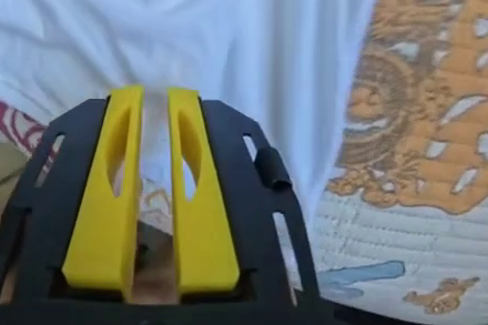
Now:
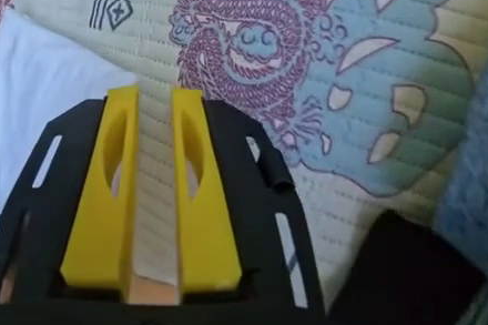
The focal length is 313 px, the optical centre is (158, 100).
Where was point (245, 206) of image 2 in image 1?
on the gripper
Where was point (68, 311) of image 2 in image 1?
on the gripper
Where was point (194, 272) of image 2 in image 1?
on the gripper
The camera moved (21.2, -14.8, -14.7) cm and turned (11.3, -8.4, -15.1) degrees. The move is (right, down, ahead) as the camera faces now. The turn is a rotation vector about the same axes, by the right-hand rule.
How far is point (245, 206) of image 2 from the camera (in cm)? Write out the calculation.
In image 1: it moves with the camera, so can't triangulate
Depth by eye ~ 7.3 cm
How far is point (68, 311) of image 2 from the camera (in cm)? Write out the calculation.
In image 1: it moves with the camera, so can't triangulate
Depth by eye ~ 4.8 cm
